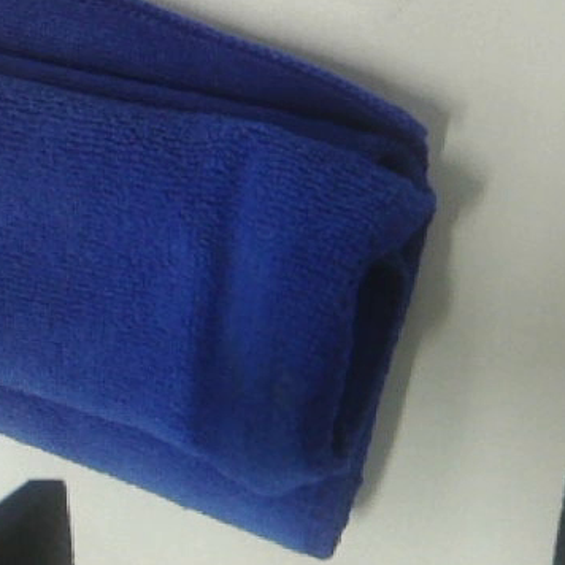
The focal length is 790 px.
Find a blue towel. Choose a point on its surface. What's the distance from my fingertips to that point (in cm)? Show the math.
Where the fingertips would meet: pixel (309, 532), depth ~ 12.0 cm
Blue towel: pixel (108, 230), depth ~ 15.1 cm
Forward = object depth - fingertip depth = 15.1 - 12.0 = 3.1 cm
Right of the fingertips ~ -3.8 cm
Down from the fingertips ~ -4.9 cm
Straight-line distance = sqrt(forward**2 + right**2 + down**2) = sqrt(3.1**2 + (-3.8)**2 + (-4.9)**2) = 6.9 cm
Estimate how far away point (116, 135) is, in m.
0.149
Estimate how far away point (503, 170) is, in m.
0.149
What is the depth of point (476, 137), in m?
0.149
